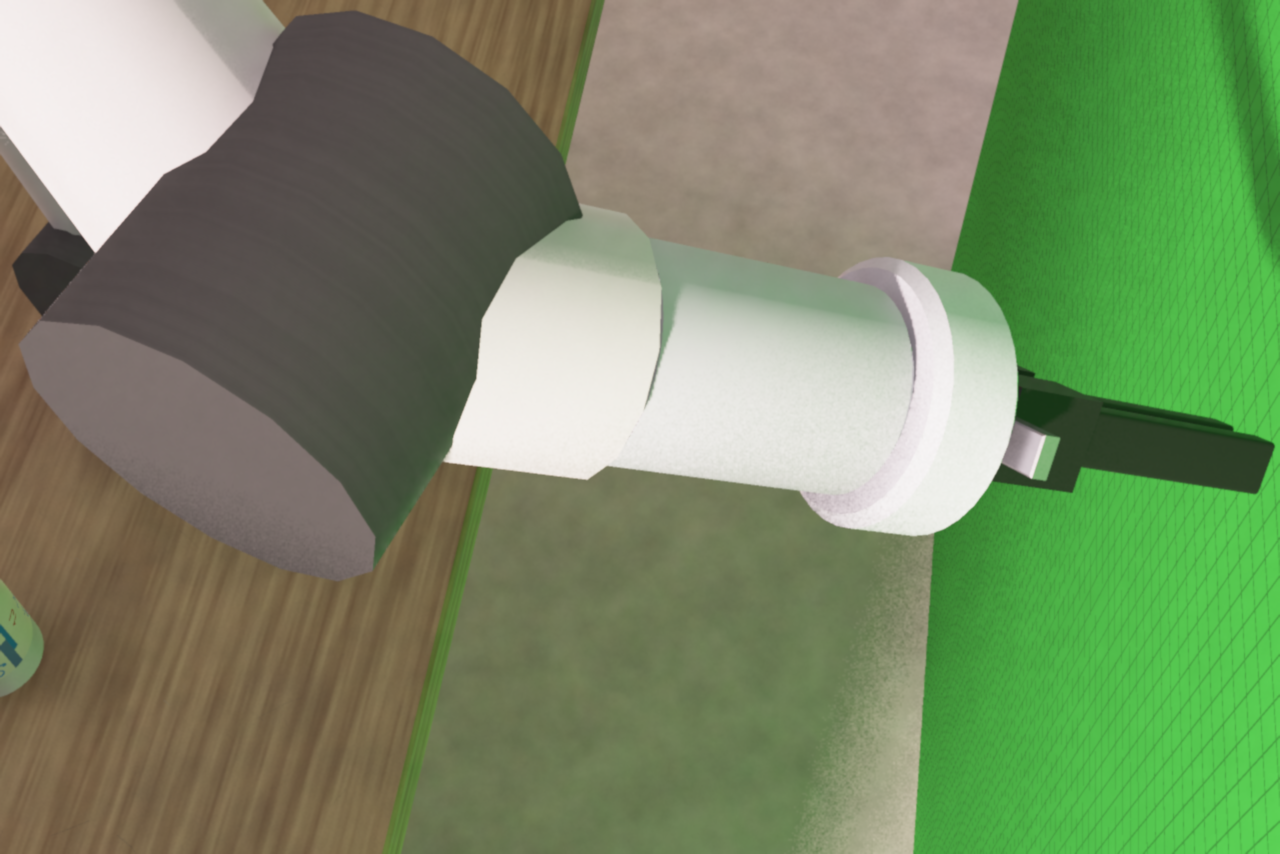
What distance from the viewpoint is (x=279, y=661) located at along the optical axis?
718 mm

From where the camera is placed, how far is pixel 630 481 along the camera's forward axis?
1.830 meters

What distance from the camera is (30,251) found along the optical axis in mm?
680

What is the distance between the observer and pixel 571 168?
2.086m

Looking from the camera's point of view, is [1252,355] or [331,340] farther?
[1252,355]

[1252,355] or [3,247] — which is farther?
[3,247]

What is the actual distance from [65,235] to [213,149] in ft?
1.274

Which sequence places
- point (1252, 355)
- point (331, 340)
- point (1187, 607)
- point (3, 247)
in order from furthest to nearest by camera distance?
point (3, 247), point (1187, 607), point (1252, 355), point (331, 340)

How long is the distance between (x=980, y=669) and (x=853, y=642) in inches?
17.57

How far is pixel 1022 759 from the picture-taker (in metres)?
1.029

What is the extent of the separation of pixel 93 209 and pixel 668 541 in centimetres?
146.9

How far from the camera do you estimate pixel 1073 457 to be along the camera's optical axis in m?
0.432

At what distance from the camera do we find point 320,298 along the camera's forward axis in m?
0.305

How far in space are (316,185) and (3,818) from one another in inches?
18.78

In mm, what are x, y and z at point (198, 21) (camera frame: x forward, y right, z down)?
(339, -95, -88)

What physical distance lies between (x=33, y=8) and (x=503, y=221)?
4.41 inches

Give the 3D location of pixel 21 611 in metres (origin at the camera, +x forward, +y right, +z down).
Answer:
(0.702, -0.276, 0.082)

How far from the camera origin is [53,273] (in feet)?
2.249

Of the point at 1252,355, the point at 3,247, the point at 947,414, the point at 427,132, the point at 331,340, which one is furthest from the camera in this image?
the point at 3,247

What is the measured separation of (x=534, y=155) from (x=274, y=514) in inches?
3.76

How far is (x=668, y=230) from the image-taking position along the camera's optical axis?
2.028 metres

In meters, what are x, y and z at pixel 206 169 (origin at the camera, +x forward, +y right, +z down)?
(0.320, -0.088, -0.052)

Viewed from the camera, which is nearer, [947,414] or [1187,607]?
[947,414]
